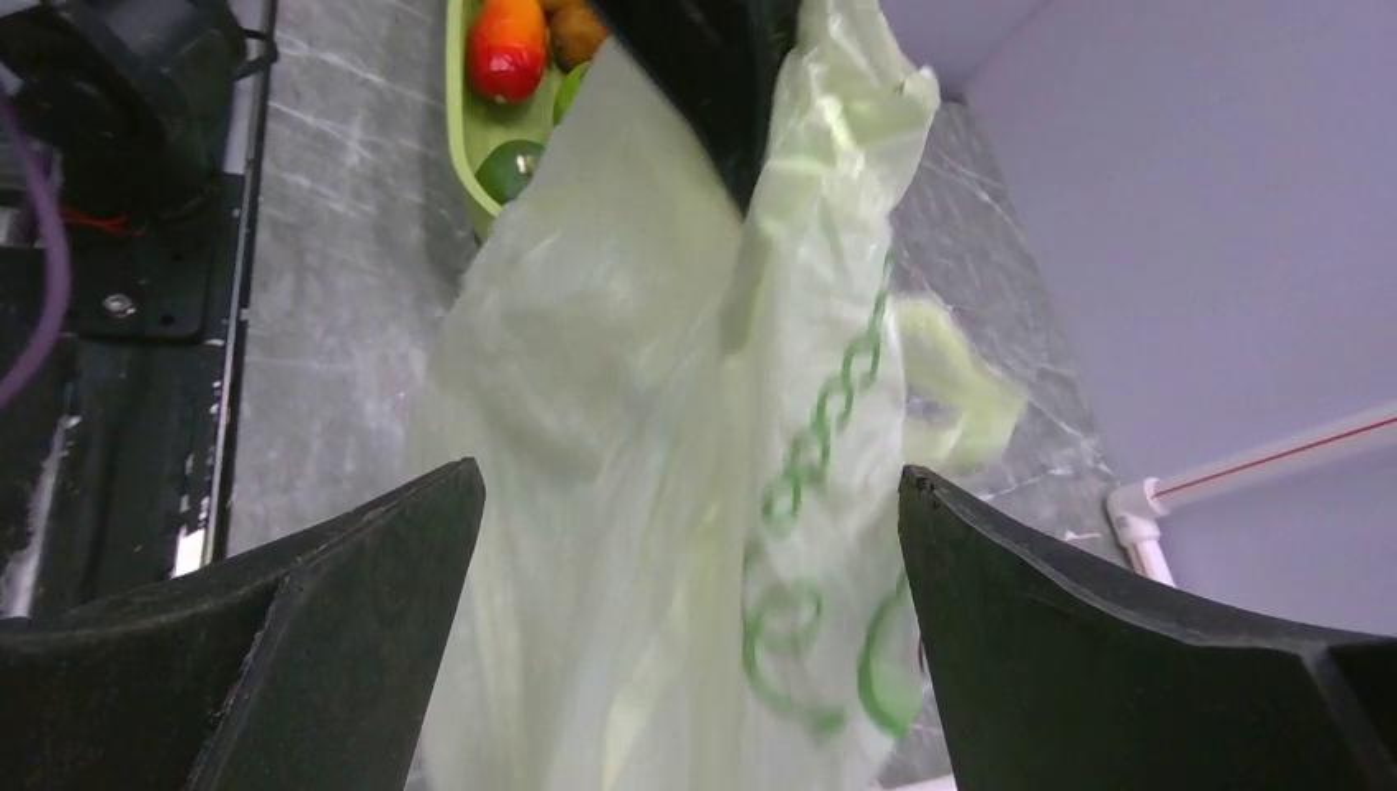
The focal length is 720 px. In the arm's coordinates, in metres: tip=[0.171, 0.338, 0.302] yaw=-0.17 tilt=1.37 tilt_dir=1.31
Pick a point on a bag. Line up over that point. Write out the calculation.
Bag: pixel (618, 416)
Where the gripper would land: (481, 654)
Offset right in the image ≈ -0.008 m, after correcting for the viewing angle (in raw pixels, the point is right of the landing spot)
Offset up in the image ≈ 0.026 m
Image right, in the arm's axes = (cos(yaw), sin(yaw)) = (cos(-0.17), sin(-0.17)) = (0.986, -0.169)
Image up, in the arm's axes = (-sin(yaw), cos(yaw)) = (0.169, 0.986)
Move = offset right × image right + offset up × image up = -0.008 × (0.986, -0.169) + 0.026 × (0.169, 0.986) = (-0.003, 0.027) m
Goal = tip + move = (0.171, 0.338) + (-0.003, 0.027) = (0.168, 0.365) m
Distance to move = √((-0.003)² + 0.027²) = 0.027 m
Lined up before moving (within 0.02 m)? 0.027 ≥ 0.02, so no
